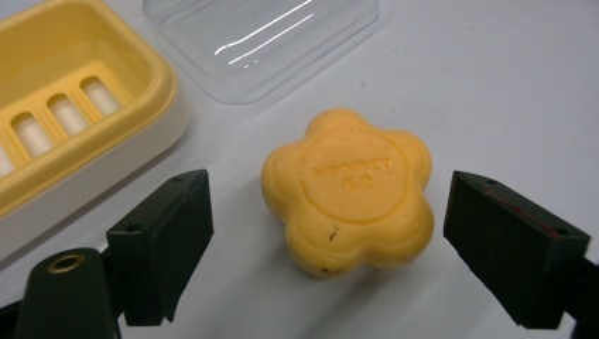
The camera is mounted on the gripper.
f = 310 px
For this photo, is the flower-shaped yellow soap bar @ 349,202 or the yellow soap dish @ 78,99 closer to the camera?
The flower-shaped yellow soap bar
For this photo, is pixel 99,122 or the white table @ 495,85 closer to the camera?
Pixel 99,122
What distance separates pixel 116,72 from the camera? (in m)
~0.161 m
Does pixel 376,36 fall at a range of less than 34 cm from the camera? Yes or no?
Yes
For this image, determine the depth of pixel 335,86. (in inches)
~6.7 in
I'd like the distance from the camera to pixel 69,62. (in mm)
~161 mm
